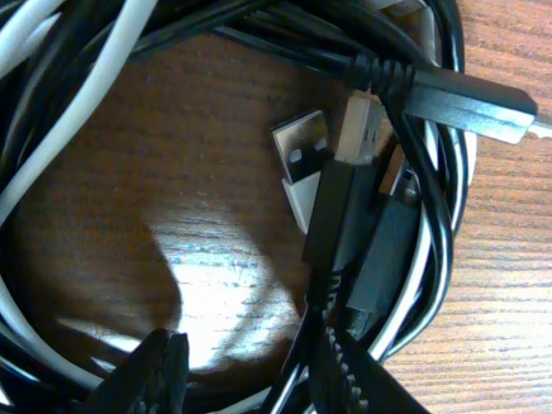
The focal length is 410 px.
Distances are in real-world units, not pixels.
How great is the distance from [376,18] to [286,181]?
3.8 centimetres

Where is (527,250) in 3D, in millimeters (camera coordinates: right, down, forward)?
(75, 13, 126)

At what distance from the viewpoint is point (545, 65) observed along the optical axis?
105 millimetres

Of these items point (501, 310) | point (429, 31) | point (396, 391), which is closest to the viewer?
point (396, 391)

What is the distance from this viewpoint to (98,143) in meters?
0.080

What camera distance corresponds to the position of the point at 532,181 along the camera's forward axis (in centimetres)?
11.7

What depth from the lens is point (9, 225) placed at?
0.080 metres

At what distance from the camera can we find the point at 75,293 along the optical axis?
0.089 meters

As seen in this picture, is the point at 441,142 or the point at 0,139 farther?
the point at 441,142

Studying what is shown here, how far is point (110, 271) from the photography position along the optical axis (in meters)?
0.090

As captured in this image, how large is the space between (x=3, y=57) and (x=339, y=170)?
0.065 meters

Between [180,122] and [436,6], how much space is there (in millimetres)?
58

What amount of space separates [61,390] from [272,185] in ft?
0.218

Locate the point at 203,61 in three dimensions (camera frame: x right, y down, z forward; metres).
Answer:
(-0.015, -0.029, 0.081)

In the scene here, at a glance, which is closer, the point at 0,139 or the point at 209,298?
the point at 0,139

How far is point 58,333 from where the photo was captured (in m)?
0.092

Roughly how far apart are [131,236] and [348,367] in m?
0.052

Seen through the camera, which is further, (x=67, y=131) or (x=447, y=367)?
(x=447, y=367)

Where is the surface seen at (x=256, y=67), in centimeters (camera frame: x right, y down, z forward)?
(-0.4, -2.9, 8.4)

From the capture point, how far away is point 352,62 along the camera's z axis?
7.8 cm

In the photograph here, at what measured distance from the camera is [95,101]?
0.068 m

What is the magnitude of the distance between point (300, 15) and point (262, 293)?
0.210 feet

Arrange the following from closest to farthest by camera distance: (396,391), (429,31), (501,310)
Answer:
(396,391), (429,31), (501,310)
